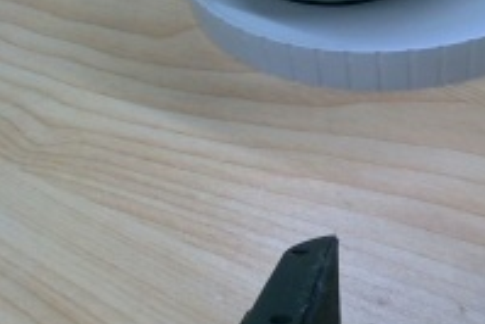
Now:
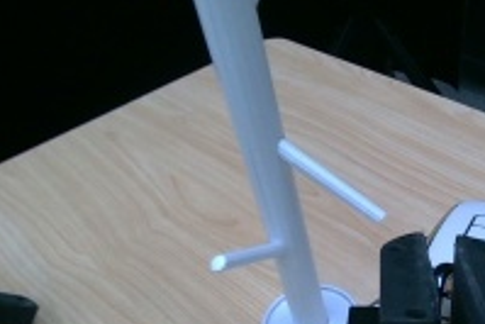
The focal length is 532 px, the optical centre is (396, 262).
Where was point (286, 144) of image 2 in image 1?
out of view
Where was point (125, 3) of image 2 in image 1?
out of view
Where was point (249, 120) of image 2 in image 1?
out of view
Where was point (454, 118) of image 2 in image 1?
out of view
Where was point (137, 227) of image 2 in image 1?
out of view
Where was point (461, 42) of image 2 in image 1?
out of view
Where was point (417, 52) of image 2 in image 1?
out of view
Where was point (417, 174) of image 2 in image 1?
out of view
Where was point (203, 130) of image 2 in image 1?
out of view
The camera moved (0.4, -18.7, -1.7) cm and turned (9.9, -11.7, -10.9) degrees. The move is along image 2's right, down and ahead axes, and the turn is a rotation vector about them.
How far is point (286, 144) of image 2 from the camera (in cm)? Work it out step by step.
In image 1: out of view, so can't triangulate
Depth by eye ≈ 22.3 cm
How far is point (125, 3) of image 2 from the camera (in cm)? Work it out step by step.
In image 1: out of view, so can't triangulate
Depth by eye ≈ 85.4 cm
